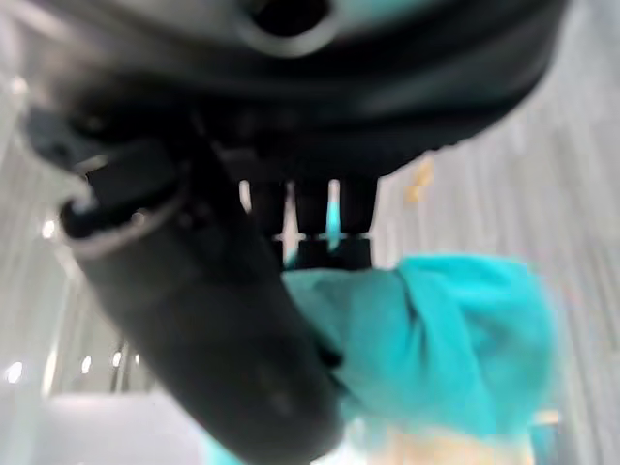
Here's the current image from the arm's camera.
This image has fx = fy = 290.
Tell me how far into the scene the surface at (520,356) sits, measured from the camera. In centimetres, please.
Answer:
9.4 cm
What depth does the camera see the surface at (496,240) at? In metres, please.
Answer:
0.897 m
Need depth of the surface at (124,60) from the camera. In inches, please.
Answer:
1.9 in
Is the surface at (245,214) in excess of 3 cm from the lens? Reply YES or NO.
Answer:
YES
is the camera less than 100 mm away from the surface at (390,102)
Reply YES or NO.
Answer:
YES
